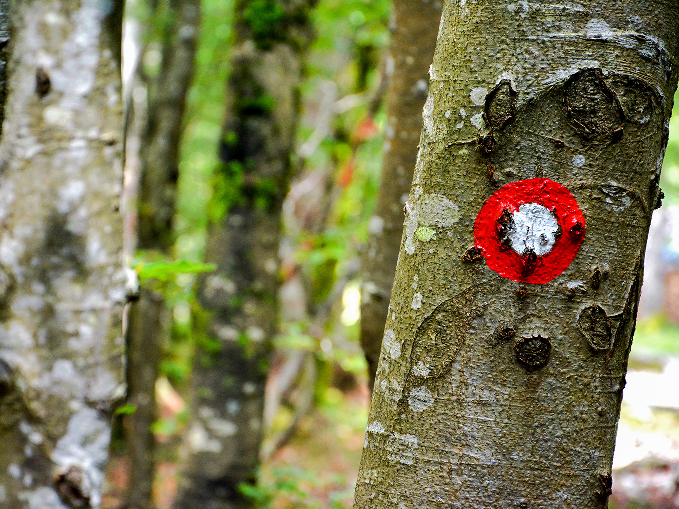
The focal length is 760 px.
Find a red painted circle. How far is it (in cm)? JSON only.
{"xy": [512, 257], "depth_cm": 66.8}
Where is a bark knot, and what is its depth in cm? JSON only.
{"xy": [593, 106], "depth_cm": 66.2}
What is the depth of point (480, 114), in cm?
67.6
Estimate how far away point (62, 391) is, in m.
0.97
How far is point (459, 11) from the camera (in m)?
0.71
